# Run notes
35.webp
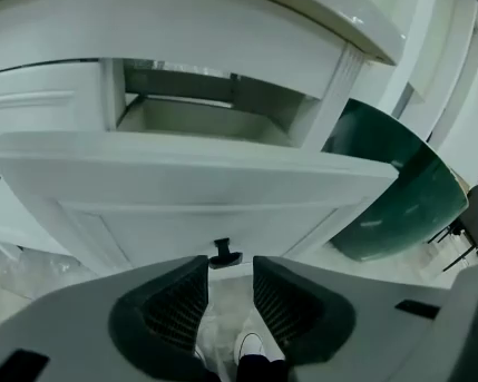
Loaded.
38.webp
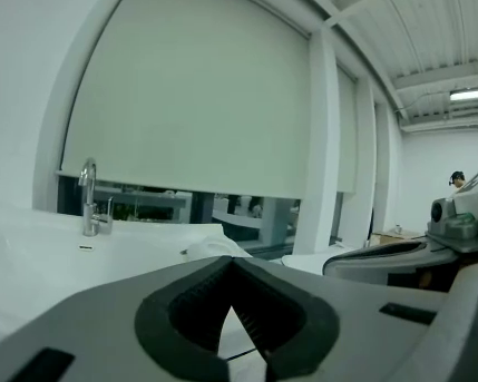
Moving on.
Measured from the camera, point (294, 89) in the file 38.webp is one hundred seventeen centimetres away.
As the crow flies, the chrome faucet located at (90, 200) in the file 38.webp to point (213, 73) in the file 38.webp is eighty-eight centimetres.
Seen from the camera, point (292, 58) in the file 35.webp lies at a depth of sixteen centimetres.
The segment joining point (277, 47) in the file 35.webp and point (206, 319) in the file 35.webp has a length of seventy-one centimetres.
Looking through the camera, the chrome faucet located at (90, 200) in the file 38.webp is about forty-four centimetres away.
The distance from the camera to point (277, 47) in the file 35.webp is fifteen centimetres.
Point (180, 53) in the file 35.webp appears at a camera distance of fourteen centimetres.
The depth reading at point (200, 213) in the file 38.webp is one hundred centimetres.
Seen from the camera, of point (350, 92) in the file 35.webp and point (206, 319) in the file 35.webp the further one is point (206, 319) in the file 35.webp.
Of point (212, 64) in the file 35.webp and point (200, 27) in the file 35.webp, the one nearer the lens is point (200, 27) in the file 35.webp.
